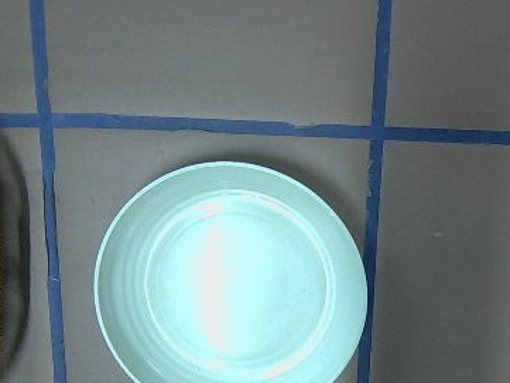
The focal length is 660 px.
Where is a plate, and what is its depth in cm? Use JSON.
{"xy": [230, 287], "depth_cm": 49.5}
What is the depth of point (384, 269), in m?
0.500
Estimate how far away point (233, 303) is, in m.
0.498
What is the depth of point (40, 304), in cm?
50.4
